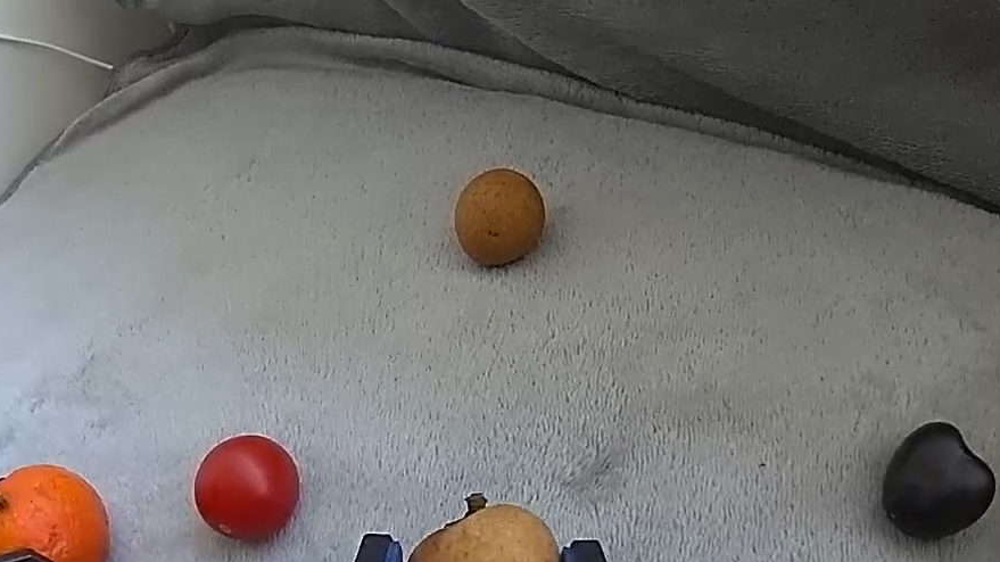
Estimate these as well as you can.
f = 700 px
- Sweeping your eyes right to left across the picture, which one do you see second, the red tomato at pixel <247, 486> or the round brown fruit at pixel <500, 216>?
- The red tomato
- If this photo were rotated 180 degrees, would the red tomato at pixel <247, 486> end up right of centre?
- Yes
